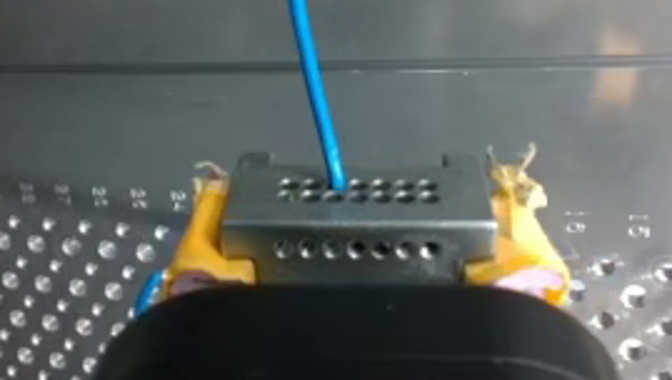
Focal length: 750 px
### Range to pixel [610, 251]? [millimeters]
about 266mm

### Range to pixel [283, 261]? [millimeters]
about 122mm

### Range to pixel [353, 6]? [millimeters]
about 278mm

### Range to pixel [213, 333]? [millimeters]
about 84mm

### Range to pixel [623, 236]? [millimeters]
about 263mm

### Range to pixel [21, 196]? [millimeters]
about 365mm

